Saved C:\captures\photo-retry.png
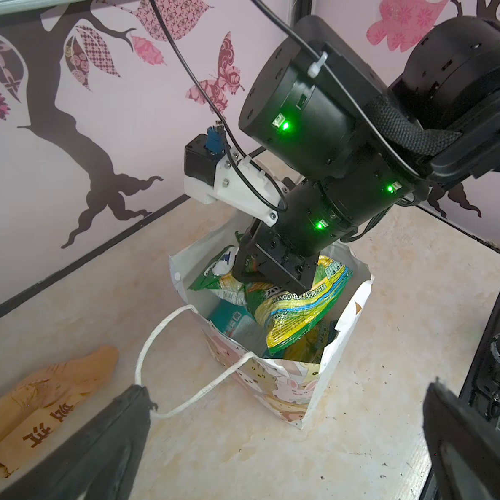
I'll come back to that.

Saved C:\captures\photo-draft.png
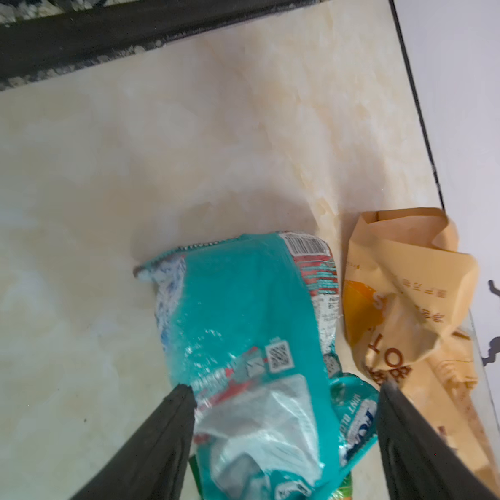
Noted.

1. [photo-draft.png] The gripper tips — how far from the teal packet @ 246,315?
48 millimeters
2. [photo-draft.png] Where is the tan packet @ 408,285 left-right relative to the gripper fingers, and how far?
right 78 millimeters
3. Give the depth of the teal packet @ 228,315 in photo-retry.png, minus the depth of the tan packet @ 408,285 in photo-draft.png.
284 millimeters
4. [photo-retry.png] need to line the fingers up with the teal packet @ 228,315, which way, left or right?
left
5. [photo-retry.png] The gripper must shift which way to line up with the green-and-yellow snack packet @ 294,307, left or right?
right
